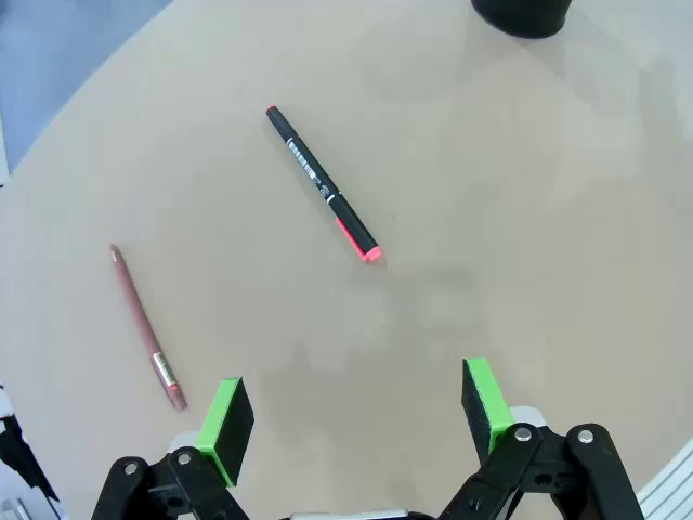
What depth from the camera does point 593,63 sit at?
0.785 feet

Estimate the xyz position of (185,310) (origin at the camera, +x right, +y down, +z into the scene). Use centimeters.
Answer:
(-12.1, 3.1, 26.9)

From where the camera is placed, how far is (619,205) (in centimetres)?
22.8

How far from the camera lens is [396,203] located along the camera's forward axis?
0.25m

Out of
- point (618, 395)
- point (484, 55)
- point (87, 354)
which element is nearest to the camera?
point (618, 395)

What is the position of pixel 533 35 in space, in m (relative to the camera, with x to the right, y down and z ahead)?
(0.143, -0.182, 0.246)

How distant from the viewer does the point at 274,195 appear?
267 millimetres

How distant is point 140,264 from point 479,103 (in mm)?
283

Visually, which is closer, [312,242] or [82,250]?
[312,242]

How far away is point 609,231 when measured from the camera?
228 mm

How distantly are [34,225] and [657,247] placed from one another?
1.820 ft

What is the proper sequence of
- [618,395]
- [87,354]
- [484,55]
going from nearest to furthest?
[618,395] < [484,55] < [87,354]

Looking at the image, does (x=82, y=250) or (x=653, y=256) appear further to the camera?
(x=82, y=250)

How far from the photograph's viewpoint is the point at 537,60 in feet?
0.81

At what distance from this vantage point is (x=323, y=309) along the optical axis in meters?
0.25

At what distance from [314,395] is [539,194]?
0.20 m

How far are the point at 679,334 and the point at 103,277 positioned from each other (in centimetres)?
45.6

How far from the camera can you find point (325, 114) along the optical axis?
268 millimetres

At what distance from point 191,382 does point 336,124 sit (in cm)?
21.5

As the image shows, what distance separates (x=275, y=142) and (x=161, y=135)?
107 millimetres

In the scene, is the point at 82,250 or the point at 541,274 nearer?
the point at 541,274

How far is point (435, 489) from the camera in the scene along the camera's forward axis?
0.23 m

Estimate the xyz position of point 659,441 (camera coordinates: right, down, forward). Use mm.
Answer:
(229, 129, 204)
